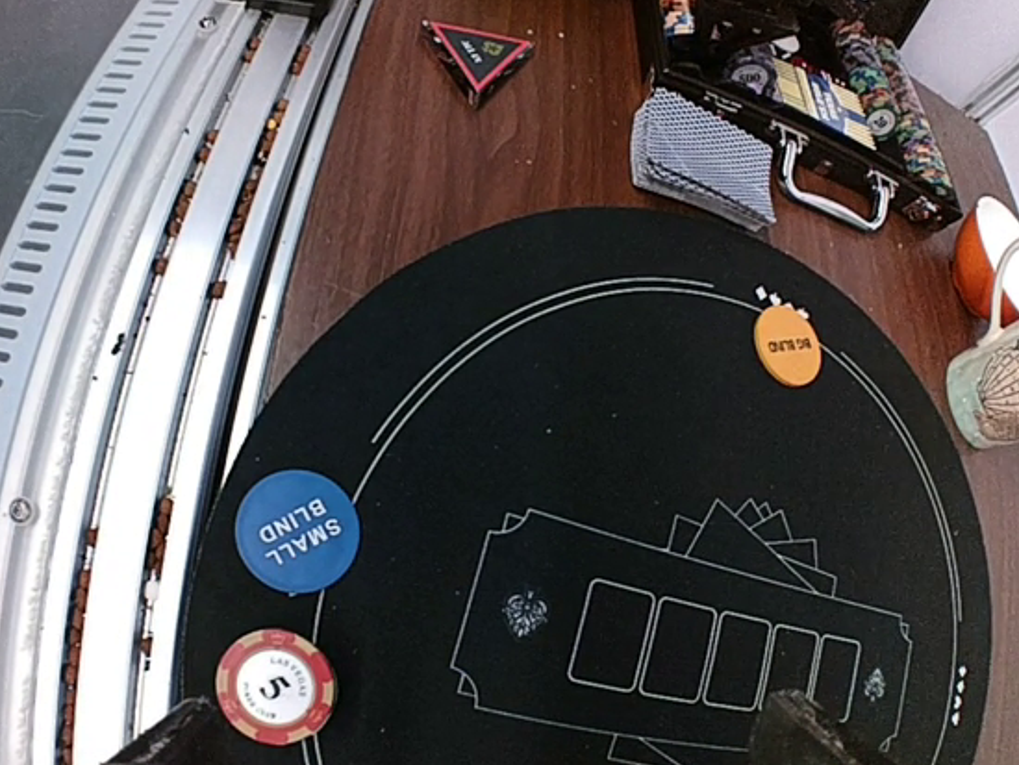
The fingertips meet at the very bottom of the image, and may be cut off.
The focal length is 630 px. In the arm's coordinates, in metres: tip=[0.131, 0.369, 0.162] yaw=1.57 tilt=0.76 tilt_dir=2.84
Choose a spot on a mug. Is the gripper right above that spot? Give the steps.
Mug: at (1006, 384)
Where the gripper would land: (387, 664)
Gap right in the image ≈ 0.384 m
Gap up in the image ≈ 0.131 m
Image right, in the arm's axes = (cos(yaw), sin(yaw)) = (cos(1.57), sin(1.57)) = (0.001, 1.000)
Image up, in the arm's axes = (-sin(yaw), cos(yaw)) = (-1.000, 0.001)
Move = gap right · image right + gap up · image up = 0.384 · (0.001, 1.000) + 0.131 · (-1.000, 0.001) = (-0.131, 0.384) m
New position = tip + move = (0.131, 0.369) + (-0.131, 0.384) = (0.000, 0.753) m
Length of the move = √((-0.131)² + 0.384²) = 0.406 m
Lined up (within 0.02 m)? 0.406 ≥ 0.02, so no
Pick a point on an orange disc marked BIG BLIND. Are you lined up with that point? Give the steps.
Orange disc marked BIG BLIND: at (784, 336)
Where the gripper would land: (387, 664)
Gap right in the image ≈ 0.215 m
Gap up in the image ≈ 0.160 m
Image right, in the arm's axes = (cos(yaw), sin(yaw)) = (cos(1.57), sin(1.57)) = (0.001, 1.000)
Image up, in the arm's axes = (-sin(yaw), cos(yaw)) = (-1.000, 0.001)
Move = gap right · image right + gap up · image up = 0.215 · (0.001, 1.000) + 0.160 · (-1.000, 0.001) = (-0.160, 0.215) m
New position = tip + move = (0.131, 0.369) + (-0.160, 0.215) = (-0.029, 0.584) m
Length of the move = √((-0.160)² + 0.215²) = 0.268 m
Lined up (within 0.02 m)? 0.268 ≥ 0.02, so no
